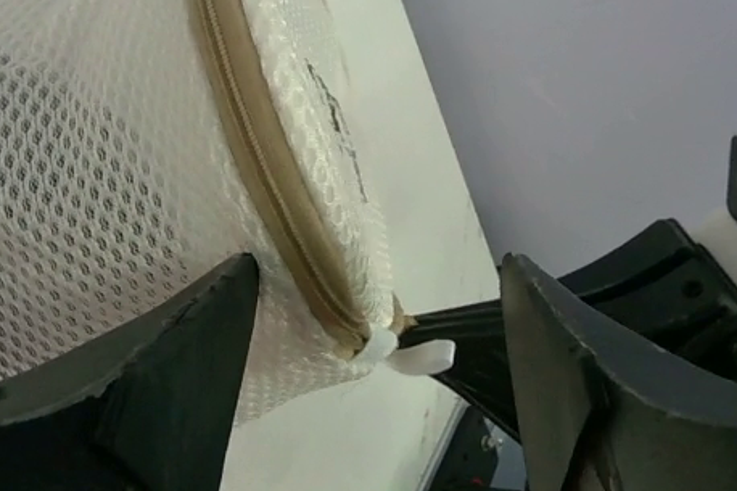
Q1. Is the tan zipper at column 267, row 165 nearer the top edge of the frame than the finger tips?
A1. yes

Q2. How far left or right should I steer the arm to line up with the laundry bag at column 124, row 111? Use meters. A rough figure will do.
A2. left 0.06 meters

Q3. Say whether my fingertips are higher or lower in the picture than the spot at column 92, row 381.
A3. higher

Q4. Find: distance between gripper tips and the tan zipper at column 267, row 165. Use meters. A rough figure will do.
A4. 0.04 meters

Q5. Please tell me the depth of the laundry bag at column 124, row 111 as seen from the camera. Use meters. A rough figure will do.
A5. 0.14 meters

